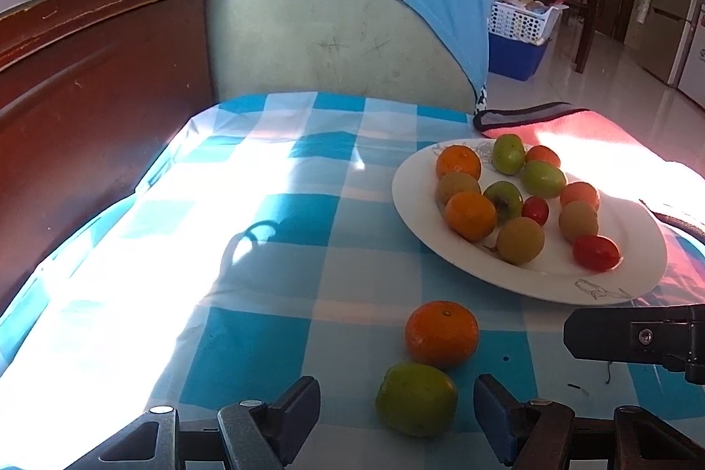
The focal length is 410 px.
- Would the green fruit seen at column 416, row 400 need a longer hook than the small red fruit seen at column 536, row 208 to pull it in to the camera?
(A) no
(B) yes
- A
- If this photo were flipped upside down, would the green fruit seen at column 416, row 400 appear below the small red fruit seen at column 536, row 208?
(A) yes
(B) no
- B
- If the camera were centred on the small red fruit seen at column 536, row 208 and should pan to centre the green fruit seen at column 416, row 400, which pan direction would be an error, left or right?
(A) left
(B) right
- B
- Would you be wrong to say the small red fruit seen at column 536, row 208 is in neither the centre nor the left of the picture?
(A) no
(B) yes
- A
